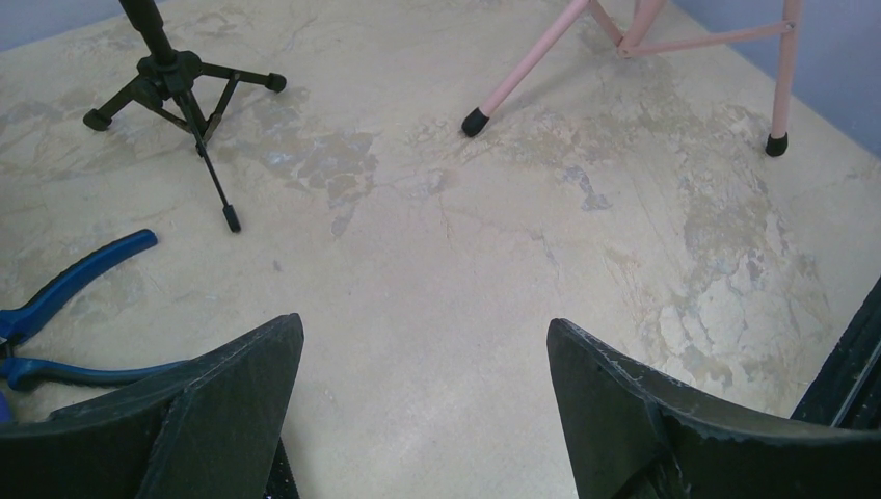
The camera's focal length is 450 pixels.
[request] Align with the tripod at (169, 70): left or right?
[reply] left
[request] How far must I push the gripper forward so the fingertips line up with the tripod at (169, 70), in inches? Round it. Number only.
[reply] 9
